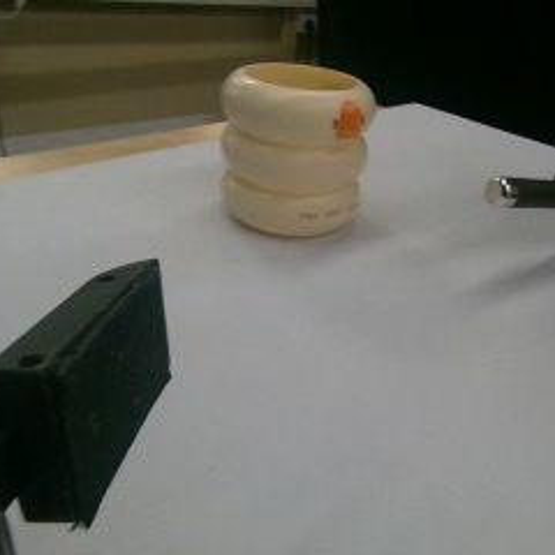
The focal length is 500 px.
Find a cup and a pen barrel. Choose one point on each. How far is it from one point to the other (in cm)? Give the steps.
Cup: at (297, 107), depth ≈ 29.9 cm
Pen barrel: at (512, 190), depth ≈ 29.5 cm
Gap across the image ≈ 13.7 cm
Depth gap = 29.9 - 29.5 = 0.4 cm
Straight-line distance = sqrt(gap across the image^2 + depth gap^2) = sqrt(13.7^2 + 0.4^2) = 13.7 cm
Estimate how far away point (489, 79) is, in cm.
103.2
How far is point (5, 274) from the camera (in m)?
0.278
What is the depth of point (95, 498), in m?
0.072
